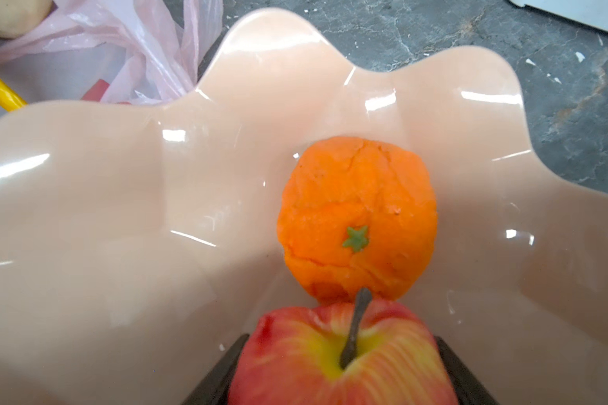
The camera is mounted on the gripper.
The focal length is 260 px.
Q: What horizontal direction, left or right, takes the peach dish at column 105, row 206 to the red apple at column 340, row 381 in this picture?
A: right
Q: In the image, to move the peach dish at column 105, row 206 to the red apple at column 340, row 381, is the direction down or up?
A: down
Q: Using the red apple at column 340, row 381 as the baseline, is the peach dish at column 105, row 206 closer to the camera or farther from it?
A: farther
